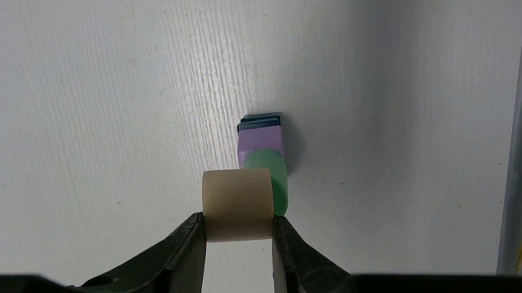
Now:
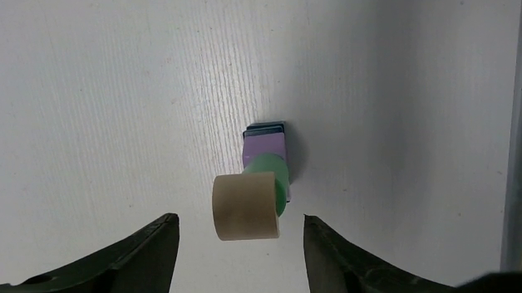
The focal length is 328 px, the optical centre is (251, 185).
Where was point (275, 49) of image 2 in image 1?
[269, 35]
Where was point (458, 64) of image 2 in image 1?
[461, 51]
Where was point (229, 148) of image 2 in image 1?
[222, 141]
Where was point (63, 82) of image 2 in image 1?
[41, 72]
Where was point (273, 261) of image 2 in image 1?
[268, 256]
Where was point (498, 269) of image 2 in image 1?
[496, 259]
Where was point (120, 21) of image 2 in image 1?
[101, 5]
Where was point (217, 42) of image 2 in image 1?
[207, 28]
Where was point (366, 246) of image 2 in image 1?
[364, 240]
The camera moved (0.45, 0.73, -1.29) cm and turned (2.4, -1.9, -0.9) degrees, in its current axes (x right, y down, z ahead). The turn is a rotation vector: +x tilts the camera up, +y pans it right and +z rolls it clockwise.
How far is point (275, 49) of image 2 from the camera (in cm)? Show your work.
Match in image 1: (269, 35)
Lens distortion: small
Without the rotation = (269, 35) rotated by (-2.4, 1.9, 0.9) degrees = (282, 51)
Disparity in x = 282 - 275 = 7 px, too small to triangulate
Estimated depth ≈ 26.9 cm
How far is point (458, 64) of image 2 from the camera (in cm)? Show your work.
Match in image 1: (461, 51)
Lens distortion: small
Without the rotation = (461, 51) rotated by (-2.4, 1.9, 0.9) degrees = (475, 67)
Disparity in x = 475 - 458 = 17 px
Pixels from centre = 475 - 251 = 224 px
Depth = (focal length × move right - pixels from centre × move ahead) / disparity = (328 × 0.45 - 224 × (-1.29)) / 17 = (147.6 - (-288.96)) / 17 = 436.56 / 17 = 25.7 cm
